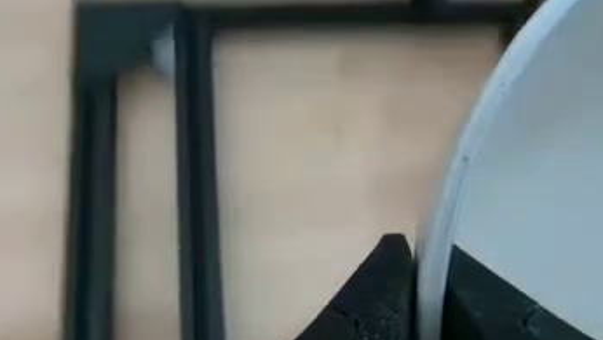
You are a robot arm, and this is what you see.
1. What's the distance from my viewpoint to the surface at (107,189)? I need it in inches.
12.3 in
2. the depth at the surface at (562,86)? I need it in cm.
10.5 cm
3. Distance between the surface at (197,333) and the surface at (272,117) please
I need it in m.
0.135 m
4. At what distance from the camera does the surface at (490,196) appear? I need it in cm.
10.6 cm
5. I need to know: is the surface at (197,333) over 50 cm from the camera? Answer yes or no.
No
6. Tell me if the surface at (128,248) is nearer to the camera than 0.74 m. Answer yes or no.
Yes
